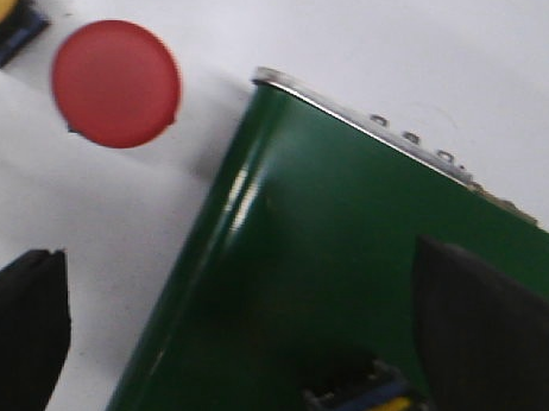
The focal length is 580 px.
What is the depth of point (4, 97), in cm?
23.8
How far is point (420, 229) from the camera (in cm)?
20.4
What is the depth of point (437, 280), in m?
0.107
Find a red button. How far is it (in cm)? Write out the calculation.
Position in the image: (115, 81)
Edge pixels: (52, 84), (180, 84)
Span in the image = 180 − 52 = 128 px
Actual span ≈ 3.8 cm
Depth = focal length × actual span / span in the image = 580 × 3.8 / 128 = 17.2 cm
